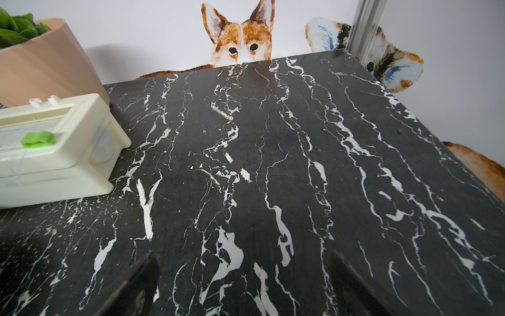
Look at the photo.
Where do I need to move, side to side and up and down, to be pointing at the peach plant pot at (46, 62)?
left by 25.7 centimetres, then up by 9.2 centimetres
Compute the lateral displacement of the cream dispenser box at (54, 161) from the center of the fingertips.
left by 17.7 centimetres
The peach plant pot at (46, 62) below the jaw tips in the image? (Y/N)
N
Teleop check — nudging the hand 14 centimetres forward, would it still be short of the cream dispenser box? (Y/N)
N
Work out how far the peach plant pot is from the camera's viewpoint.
22.7 centimetres
